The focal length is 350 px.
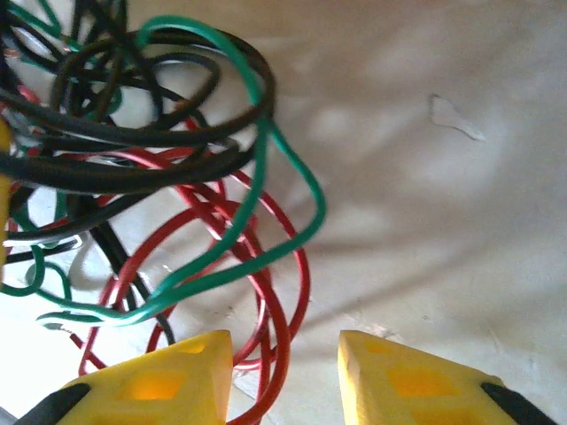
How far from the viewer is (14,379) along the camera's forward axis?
0.183 m

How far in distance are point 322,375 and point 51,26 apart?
0.164 metres

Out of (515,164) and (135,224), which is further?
(135,224)

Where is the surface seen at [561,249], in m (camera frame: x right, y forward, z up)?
(0.074, 0.092, -0.009)

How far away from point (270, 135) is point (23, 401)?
0.198 m

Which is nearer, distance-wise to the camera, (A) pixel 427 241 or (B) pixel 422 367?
(B) pixel 422 367

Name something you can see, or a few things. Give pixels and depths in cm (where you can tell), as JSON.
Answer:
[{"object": "red cable", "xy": [304, 283]}, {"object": "pale worktop", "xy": [443, 221], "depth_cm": 10.1}]

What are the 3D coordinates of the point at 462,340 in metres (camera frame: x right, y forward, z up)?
(0.054, 0.105, -0.038)

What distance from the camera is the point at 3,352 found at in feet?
0.596

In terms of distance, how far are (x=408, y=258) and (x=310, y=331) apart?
4.2 centimetres

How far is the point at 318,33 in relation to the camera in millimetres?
102

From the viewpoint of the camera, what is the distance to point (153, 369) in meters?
0.070

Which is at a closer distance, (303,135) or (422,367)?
(422,367)

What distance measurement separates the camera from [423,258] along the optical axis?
10.4 cm

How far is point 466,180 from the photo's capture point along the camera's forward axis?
9.7cm

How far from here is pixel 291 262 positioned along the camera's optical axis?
0.119 m

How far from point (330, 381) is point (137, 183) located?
0.097 metres

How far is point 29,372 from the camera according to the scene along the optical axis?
0.178 metres
